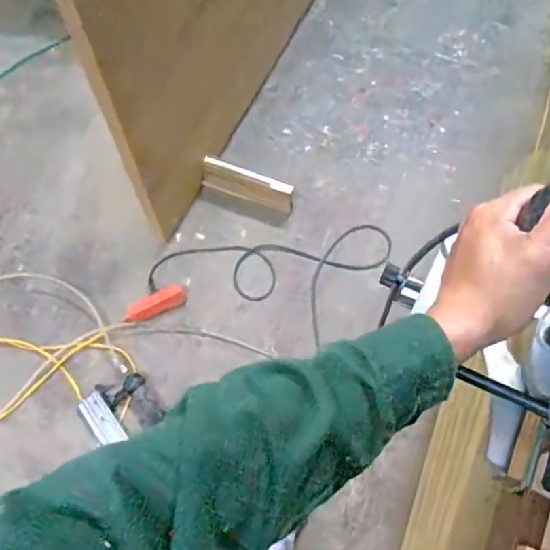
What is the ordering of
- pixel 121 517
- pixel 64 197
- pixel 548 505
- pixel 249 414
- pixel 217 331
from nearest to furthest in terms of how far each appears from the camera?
pixel 121 517 → pixel 249 414 → pixel 548 505 → pixel 217 331 → pixel 64 197

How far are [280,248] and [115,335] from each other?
500 mm

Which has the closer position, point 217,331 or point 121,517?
point 121,517

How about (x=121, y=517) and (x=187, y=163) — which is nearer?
(x=121, y=517)

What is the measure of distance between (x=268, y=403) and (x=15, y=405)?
4.356 feet

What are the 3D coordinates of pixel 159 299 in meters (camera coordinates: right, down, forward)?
(-0.313, 0.065, 1.446)

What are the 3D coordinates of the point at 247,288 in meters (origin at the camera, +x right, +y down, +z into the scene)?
(-0.076, 0.037, 1.476)

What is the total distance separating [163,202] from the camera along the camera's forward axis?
149.4 centimetres

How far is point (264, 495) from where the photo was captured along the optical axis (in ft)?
0.94

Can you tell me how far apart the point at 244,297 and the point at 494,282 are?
1.15 meters

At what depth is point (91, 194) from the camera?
5.239 feet

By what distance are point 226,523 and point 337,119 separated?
1594mm

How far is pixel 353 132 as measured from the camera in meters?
1.71

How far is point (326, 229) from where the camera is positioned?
1544 millimetres

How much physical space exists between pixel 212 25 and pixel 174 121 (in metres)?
0.26

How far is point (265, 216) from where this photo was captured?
5.092ft

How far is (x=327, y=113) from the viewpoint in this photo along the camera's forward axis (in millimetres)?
1727

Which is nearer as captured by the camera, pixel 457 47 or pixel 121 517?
pixel 121 517

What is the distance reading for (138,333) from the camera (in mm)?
1413

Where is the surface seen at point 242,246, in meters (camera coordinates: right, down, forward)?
(-0.094, -0.084, 1.556)

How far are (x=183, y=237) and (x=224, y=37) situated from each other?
0.55m

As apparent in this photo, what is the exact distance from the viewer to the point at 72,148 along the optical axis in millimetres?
1597

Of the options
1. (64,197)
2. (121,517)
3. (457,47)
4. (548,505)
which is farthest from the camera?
(457,47)
